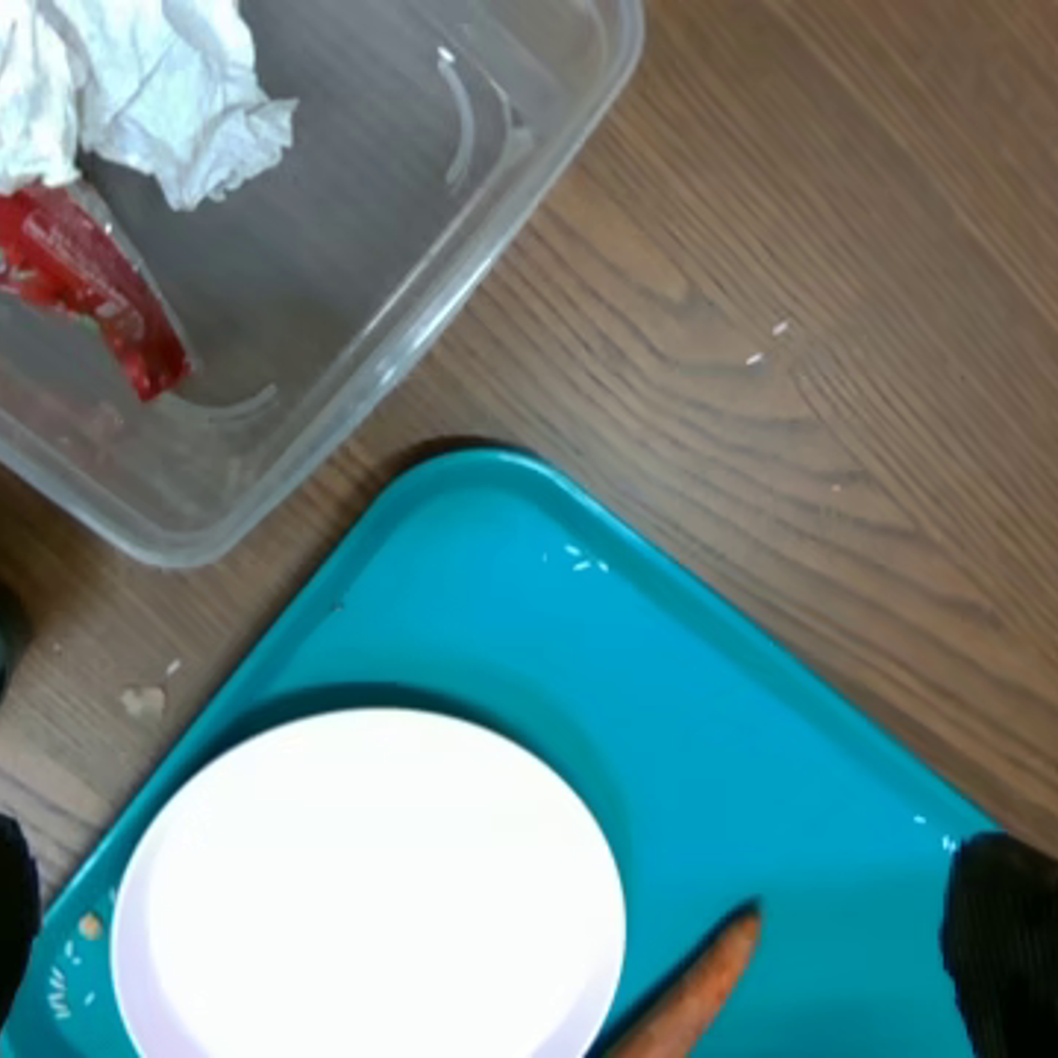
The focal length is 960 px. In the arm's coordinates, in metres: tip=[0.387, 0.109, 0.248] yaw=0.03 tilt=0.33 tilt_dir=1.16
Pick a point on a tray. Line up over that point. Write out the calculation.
Tray: pixel (495, 606)
Where the gripper would land: (390, 516)
Error right in the image ≈ 0.039 m
Error up in the image ≈ -0.034 m
Image right, in the arm's axes = (cos(yaw), sin(yaw)) = (cos(0.03), sin(0.03)) = (1.000, 0.030)
Image up, in the arm's axes = (-sin(yaw), cos(yaw)) = (-0.030, 1.000)
Move = error right × image right + error up × image up = 0.039 × (1.000, 0.030) + (-0.034) × (-0.030, 1.000) = (0.040, -0.033) m
New position = tip + move = (0.387, 0.109) + (0.040, -0.033) = (0.427, 0.076) m
Distance to move = √(0.040² + (-0.033)²) = 0.052 m
Lined up before the move (within 0.02 m)? 0.052 ≥ 0.02, so no
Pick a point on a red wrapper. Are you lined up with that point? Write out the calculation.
Red wrapper: pixel (24, 236)
Where the gripper would land: (390, 516)
Error right in the image ≈ -0.107 m
Error up in the image ≈ 0.088 m
Image right, in the arm's axes = (cos(yaw), sin(yaw)) = (cos(0.03), sin(0.03)) = (1.000, 0.030)
Image up, in the arm's axes = (-sin(yaw), cos(yaw)) = (-0.030, 1.000)
Move = error right × image right + error up × image up = -0.107 × (1.000, 0.030) + 0.088 × (-0.030, 1.000) = (-0.110, 0.085) m
New position = tip + move = (0.387, 0.109) + (-0.110, 0.085) = (0.277, 0.194) m
Distance to move = √((-0.110)² + 0.085²) = 0.139 m
Lined up (within 0.02 m)? 0.139 ≥ 0.02, so no
